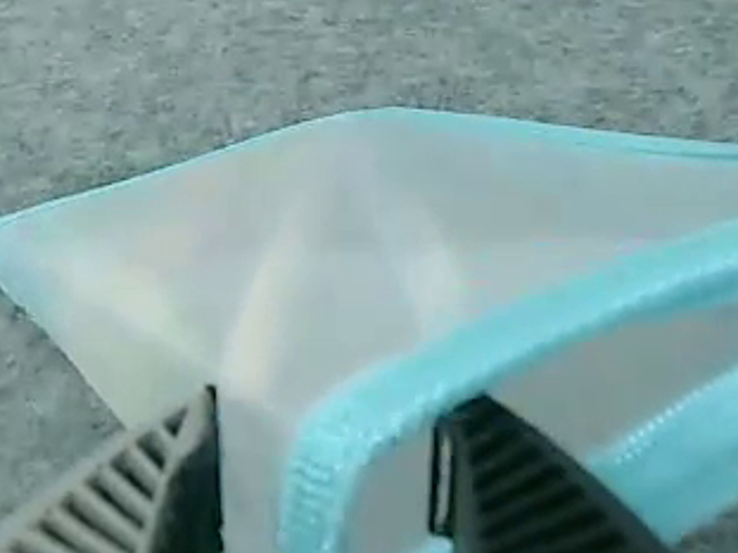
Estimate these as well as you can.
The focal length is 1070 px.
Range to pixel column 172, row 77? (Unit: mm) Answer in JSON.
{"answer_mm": 366}
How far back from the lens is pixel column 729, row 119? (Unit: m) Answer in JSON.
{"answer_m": 0.33}
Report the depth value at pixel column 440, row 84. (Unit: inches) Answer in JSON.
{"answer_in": 14}
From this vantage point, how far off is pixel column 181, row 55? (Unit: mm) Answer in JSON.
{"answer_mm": 376}
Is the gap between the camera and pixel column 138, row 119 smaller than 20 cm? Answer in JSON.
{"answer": false}
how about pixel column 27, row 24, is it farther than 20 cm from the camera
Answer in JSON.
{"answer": true}
